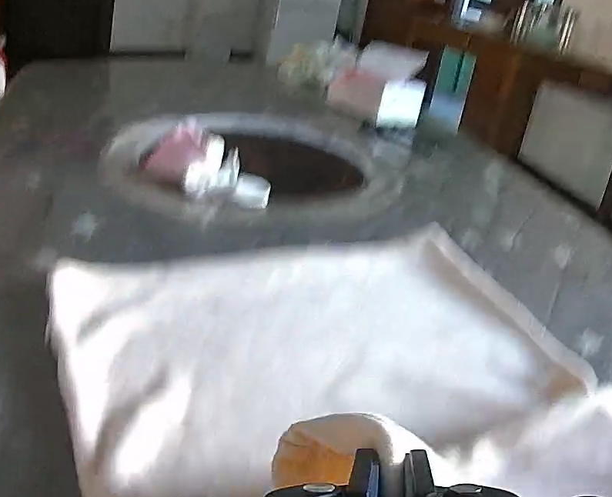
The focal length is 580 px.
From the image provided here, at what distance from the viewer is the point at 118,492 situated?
0.200 m

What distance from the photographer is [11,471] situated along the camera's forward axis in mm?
211

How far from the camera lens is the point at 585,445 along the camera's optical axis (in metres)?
0.236

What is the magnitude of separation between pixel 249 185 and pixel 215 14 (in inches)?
161.68

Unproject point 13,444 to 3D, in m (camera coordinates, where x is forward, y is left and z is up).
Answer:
(0.224, 0.136, -0.082)

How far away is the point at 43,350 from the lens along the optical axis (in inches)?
11.18

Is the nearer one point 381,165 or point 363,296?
point 363,296

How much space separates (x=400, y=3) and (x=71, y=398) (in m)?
4.393

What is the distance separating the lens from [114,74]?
909 mm

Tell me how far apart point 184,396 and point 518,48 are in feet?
5.928

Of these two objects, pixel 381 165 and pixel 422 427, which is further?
pixel 381 165

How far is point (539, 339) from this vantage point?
335mm

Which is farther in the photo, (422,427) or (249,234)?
(249,234)

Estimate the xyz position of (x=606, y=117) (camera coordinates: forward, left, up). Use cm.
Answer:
(223.1, -129.4, 61.9)

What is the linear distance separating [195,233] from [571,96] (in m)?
2.498

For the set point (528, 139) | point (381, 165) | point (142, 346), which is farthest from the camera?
point (528, 139)

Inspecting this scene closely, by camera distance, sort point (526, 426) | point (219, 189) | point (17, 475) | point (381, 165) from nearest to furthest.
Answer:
point (17, 475) < point (526, 426) < point (219, 189) < point (381, 165)

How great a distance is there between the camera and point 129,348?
28.5 centimetres

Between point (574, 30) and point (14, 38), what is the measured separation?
3.943 m

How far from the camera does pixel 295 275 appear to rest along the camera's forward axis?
1.211 feet

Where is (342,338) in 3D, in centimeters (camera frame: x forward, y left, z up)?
(31.8, -2.0, -5.0)

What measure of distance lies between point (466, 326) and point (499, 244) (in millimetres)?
164

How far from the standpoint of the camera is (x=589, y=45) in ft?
7.491
